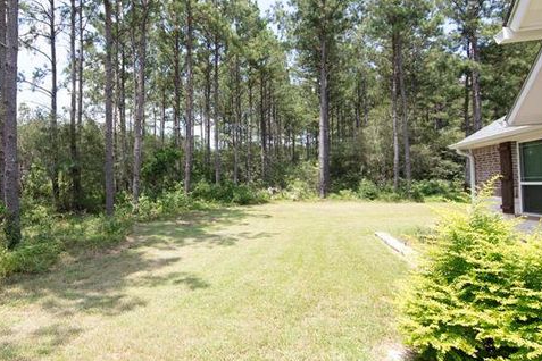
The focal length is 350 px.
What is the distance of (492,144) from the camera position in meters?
10.4

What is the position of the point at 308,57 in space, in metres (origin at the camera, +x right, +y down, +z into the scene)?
(1.78, -7.50, 22.33)

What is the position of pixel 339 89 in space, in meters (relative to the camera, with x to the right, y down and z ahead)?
(4.53, -7.08, 29.05)

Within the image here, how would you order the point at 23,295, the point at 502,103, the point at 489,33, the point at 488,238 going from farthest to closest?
the point at 502,103, the point at 489,33, the point at 23,295, the point at 488,238

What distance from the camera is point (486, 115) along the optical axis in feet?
89.8

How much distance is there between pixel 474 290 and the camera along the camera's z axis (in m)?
3.21

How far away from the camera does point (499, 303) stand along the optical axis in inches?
123

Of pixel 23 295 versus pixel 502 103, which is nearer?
pixel 23 295

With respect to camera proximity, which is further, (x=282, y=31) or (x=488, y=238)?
(x=282, y=31)

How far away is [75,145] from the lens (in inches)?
491

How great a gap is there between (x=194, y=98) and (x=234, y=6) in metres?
9.23

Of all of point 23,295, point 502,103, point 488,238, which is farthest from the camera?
point 502,103

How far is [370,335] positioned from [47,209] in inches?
458

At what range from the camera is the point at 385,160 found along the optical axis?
85.2ft

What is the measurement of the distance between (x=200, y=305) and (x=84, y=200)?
35.8 feet

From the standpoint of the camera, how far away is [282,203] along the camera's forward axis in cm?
1931

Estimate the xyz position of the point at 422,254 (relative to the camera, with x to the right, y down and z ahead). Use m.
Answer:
(1.31, 0.70, 3.80)

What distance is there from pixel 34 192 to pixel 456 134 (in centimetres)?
2537

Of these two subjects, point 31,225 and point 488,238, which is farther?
point 31,225

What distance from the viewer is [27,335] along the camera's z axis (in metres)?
3.34

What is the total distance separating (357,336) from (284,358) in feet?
3.08

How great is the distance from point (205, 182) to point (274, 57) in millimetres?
10195

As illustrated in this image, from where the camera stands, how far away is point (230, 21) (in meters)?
18.4
